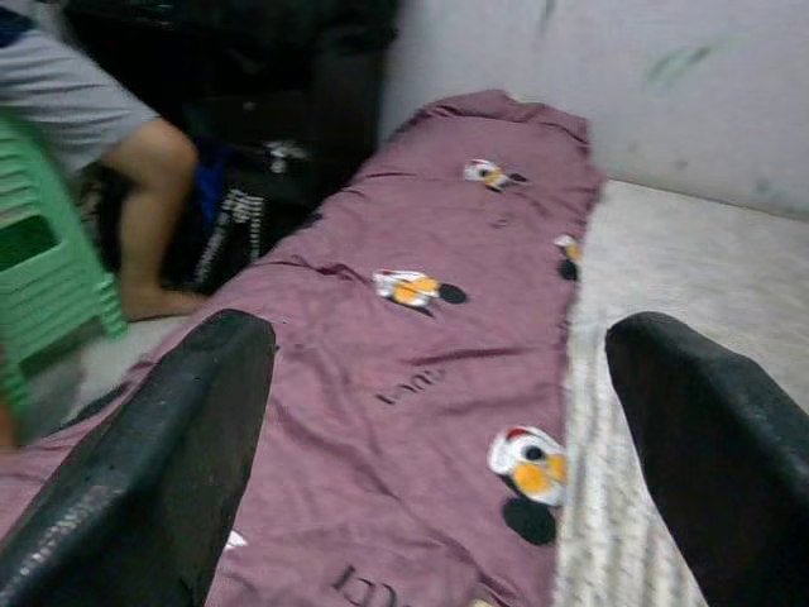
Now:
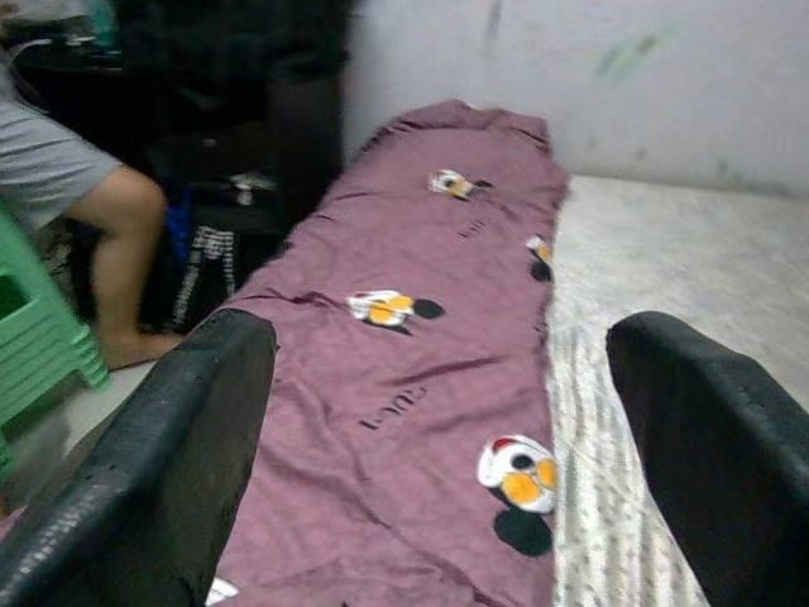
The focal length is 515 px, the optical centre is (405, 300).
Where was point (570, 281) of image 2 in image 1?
[596, 283]
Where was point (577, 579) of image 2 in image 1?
[578, 573]
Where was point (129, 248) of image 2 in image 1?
[158, 203]
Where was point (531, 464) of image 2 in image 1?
[542, 457]
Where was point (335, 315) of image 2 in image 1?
[360, 289]
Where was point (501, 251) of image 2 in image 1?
[529, 245]
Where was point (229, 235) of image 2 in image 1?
[259, 201]
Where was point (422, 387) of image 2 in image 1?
[441, 369]
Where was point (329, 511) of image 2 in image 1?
[340, 477]
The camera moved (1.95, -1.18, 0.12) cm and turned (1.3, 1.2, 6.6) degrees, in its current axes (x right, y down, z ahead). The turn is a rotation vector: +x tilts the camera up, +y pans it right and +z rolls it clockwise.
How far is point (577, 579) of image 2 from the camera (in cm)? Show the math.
Match in image 1: (578, 573)
Lens distortion: small
With the camera's turn undone = (578, 573) rotated by (-1.3, -1.2, -6.6) degrees = (599, 565)
Disparity in x = 599 - 577 = 22 px
Pixels from centre = 599 - 405 = 194 px
Depth = (focal length * move right - pixels from centre * move ahead) / disparity = (515 * 1.95 - 194 * 0.12) / 22 = (1004.25 - 23.28) / 22 = 980.97 / 22 = 44.6 cm
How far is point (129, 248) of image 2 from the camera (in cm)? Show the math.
Match in image 1: (158, 203)
Lens distortion: small
With the camera's turn undone = (158, 203) rotated by (-1.3, -1.2, -6.6) degrees = (137, 244)
Disparity in x = 137 - 129 = 8 px, too small to triangulate
Estimated depth ~ 103.5 cm
